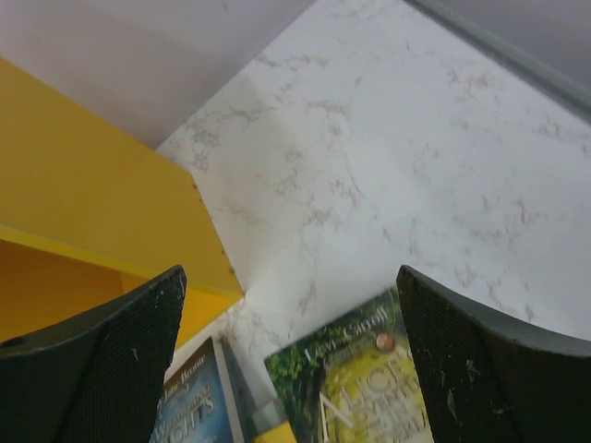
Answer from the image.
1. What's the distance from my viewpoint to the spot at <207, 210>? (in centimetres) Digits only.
51.5
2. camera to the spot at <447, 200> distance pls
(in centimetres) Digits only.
35.7
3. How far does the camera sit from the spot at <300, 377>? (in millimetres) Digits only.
319
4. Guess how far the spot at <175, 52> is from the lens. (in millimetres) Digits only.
547
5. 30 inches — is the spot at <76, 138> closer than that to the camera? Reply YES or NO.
YES.
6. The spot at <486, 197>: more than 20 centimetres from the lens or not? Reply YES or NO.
YES.
